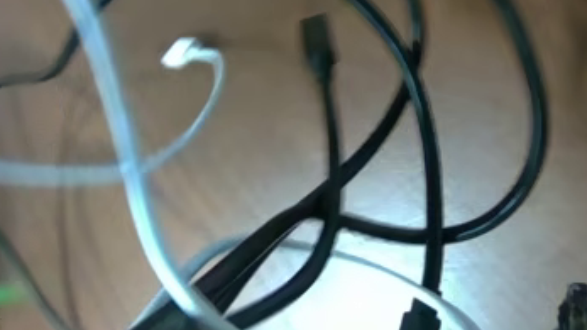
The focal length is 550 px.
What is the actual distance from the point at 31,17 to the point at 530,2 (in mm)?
312

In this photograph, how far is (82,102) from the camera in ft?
1.15

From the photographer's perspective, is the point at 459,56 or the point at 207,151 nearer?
the point at 459,56

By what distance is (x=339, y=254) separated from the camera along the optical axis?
0.25 m

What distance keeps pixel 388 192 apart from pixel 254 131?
78 mm

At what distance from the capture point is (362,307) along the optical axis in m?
0.24

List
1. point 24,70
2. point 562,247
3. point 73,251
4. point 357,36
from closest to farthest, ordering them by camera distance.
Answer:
point 562,247 < point 357,36 < point 73,251 < point 24,70

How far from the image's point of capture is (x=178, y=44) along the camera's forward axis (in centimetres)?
30.6

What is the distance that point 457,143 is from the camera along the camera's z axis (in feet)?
0.73

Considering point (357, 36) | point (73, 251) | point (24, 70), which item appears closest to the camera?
point (357, 36)

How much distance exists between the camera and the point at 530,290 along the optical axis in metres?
0.21

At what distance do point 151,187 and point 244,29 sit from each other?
0.334ft

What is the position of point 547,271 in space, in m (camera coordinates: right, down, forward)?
(0.098, 0.042, 0.202)

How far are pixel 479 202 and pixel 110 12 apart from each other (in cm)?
24.1

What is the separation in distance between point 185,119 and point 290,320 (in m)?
0.12

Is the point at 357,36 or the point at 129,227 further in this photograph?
the point at 129,227

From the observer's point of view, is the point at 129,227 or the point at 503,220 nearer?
the point at 503,220

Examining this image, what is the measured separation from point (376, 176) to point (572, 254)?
8.8 cm

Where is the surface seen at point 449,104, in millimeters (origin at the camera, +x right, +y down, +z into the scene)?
(66, -26, 224)

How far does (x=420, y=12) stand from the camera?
9.11 inches

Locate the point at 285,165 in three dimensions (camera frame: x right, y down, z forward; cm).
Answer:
(-0.3, 0.0, 26.9)

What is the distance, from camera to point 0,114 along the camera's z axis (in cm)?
39.2

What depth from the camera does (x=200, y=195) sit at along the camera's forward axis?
0.30 m
